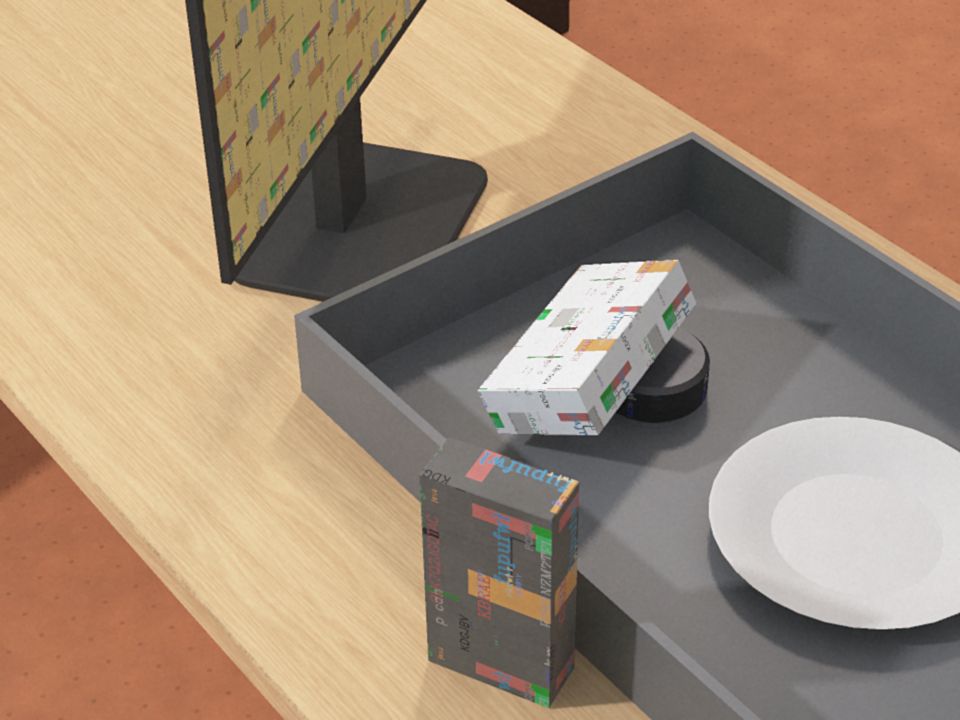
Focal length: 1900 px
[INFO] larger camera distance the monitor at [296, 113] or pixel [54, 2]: pixel [54, 2]
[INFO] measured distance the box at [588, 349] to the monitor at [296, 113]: 1 foot
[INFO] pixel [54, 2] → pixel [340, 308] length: 2 feet
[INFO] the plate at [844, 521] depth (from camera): 4 feet
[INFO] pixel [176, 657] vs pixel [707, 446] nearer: pixel [707, 446]
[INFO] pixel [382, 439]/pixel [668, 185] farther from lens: pixel [668, 185]
